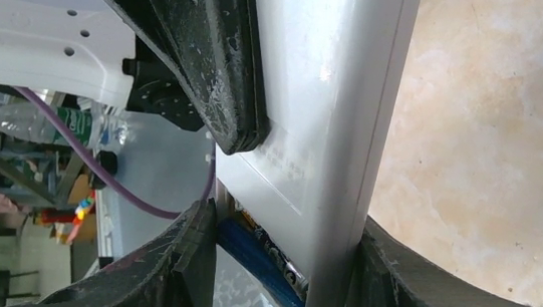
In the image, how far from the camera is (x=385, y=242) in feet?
0.340

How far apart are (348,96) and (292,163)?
25 millimetres

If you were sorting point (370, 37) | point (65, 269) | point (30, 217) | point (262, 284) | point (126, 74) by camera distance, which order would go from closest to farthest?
point (370, 37) < point (262, 284) < point (126, 74) < point (30, 217) < point (65, 269)

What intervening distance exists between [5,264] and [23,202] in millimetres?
1215

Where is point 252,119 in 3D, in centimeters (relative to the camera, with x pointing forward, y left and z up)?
(9.9, 0.4, 0.8)

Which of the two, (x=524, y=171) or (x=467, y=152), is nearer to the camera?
(x=524, y=171)

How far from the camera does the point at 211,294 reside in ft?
0.398

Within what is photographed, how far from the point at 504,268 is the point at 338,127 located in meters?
0.214

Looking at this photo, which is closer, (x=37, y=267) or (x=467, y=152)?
(x=467, y=152)

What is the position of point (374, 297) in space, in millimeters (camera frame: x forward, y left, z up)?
(85, -20, -28)

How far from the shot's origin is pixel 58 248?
14.478 feet

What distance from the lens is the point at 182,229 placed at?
0.114 metres

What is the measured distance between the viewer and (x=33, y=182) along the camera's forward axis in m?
3.576

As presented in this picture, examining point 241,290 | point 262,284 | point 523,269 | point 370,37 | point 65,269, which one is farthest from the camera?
point 65,269

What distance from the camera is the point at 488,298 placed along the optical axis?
0.071m

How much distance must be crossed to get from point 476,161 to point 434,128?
39 mm

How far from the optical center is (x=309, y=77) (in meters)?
0.084

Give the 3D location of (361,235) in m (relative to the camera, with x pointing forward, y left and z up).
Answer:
(0.106, -0.022, -0.020)

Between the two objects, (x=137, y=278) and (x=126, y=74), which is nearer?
(x=137, y=278)

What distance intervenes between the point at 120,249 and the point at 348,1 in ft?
2.469

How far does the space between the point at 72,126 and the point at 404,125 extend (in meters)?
0.609

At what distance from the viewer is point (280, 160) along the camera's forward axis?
103mm

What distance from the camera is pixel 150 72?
0.342 m
